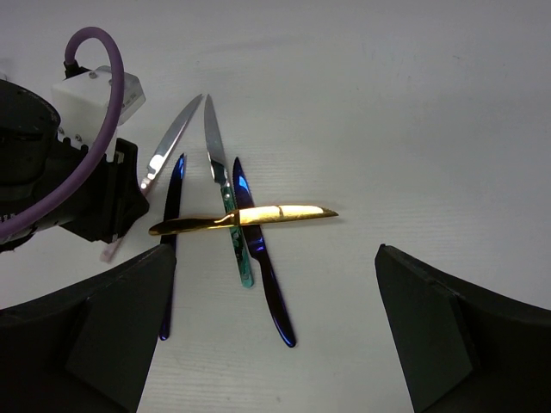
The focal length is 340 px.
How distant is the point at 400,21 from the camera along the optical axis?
0.38 meters

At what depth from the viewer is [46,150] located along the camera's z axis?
209mm

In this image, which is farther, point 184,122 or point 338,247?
point 184,122

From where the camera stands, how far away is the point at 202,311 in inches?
14.66

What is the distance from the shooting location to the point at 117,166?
0.29 meters

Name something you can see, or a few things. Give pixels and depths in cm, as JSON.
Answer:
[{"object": "gold knife", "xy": [250, 217], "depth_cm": 37.1}]

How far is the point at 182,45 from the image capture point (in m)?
0.43

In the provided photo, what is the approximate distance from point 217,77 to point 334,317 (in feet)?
1.01

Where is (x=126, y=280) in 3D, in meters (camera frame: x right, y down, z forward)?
(-0.045, 0.023, 0.104)

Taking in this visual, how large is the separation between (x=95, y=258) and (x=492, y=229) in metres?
0.44

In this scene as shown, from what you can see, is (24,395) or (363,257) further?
(363,257)

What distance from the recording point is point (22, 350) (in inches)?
2.44

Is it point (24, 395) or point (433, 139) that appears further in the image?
point (433, 139)

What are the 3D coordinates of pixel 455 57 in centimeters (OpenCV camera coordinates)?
(19.6, -15.9, 36.1)

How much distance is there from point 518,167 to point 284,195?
0.24 metres

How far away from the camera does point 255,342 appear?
356 millimetres

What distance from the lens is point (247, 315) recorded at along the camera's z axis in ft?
1.19

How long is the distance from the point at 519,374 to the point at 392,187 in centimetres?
30.7
